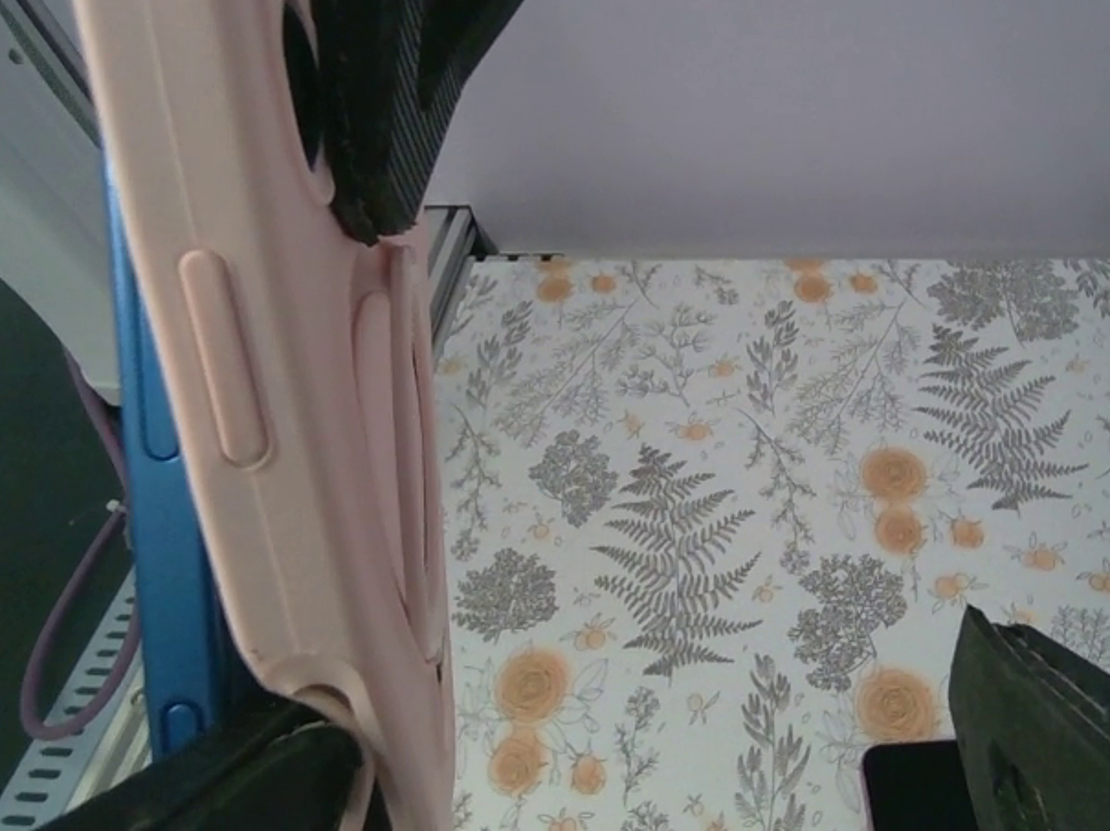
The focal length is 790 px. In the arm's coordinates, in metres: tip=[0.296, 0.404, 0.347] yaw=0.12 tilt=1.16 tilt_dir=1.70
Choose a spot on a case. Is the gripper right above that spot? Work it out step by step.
Case: at (296, 408)
Where the gripper would land: below the picture
Error right in the picture: about -0.031 m
Error up in the picture: about 0.005 m
Picture right, in the arm's axes = (cos(yaw), sin(yaw)) = (cos(0.12), sin(0.12)) = (0.993, 0.120)
Picture up, in the arm's axes = (-sin(yaw), cos(yaw)) = (-0.120, 0.993)
Move = error right * picture right + error up * picture up = -0.031 * (0.993, 0.120) + 0.005 * (-0.120, 0.993) = (-0.031, 0.001) m
New position = tip + move = (0.296, 0.404) + (-0.031, 0.001) = (0.265, 0.405) m
Length of the move = sqrt((-0.031)^2 + 0.001^2) = 0.031 m
Lined up (within 0.02 m)? 0.031 >= 0.02, so no
